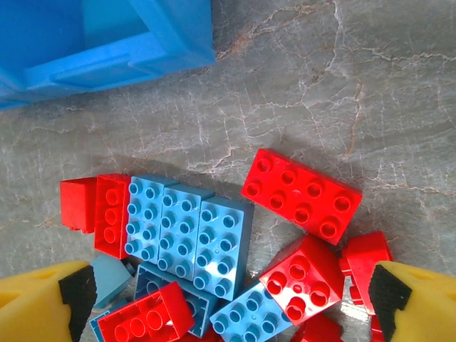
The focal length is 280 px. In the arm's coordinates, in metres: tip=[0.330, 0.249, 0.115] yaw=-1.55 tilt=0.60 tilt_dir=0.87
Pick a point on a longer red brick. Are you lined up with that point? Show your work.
Longer red brick: at (303, 194)
Going straight down, the gripper lands at: (291, 220)
Error right in the image ≈ 0.005 m
Error up in the image ≈ 0.015 m
Image right, in the arm's axes = (cos(yaw), sin(yaw)) = (cos(-1.55), sin(-1.55)) = (0.021, -1.000)
Image up, in the arm's axes = (-sin(yaw), cos(yaw)) = (1.000, 0.021)
Move = error right * image right + error up * image up = 0.005 * (0.021, -1.000) + 0.015 * (1.000, 0.021) = (0.015, -0.005) m
Target = tip + move = (0.330, 0.249) + (0.015, -0.005) = (0.345, 0.244) m
Distance to move = sqrt(0.015^2 + (-0.005)^2) = 0.016 m
Lined up (within 0.02 m)? 0.016 < 0.02, so yes
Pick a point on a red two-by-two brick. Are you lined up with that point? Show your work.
Red two-by-two brick: at (303, 278)
Going straight down, the gripper lands at: (291, 220)
Error right in the image ≈ 0.010 m
Error up in the image ≈ -0.026 m
Image right, in the arm's axes = (cos(yaw), sin(yaw)) = (cos(-1.55), sin(-1.55)) = (0.021, -1.000)
Image up, in the arm's axes = (-sin(yaw), cos(yaw)) = (1.000, 0.021)
Move = error right * image right + error up * image up = 0.010 * (0.021, -1.000) + (-0.026) * (1.000, 0.021) = (-0.026, -0.011) m
Target = tip + move = (0.330, 0.249) + (-0.026, -0.011) = (0.304, 0.238) m
Distance to move = sqrt((-0.026)^2 + (-0.011)^2) = 0.028 m
Lined up (within 0.02 m)? 0.028 >= 0.02, so no
